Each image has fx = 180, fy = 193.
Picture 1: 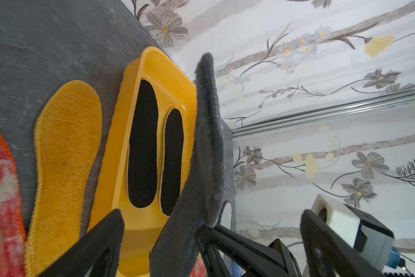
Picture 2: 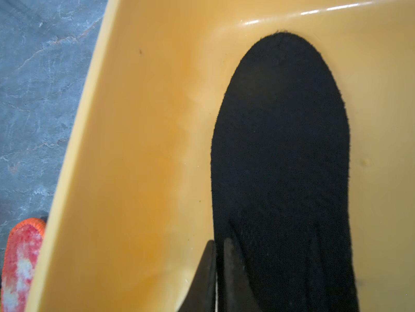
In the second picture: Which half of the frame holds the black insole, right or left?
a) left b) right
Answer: b
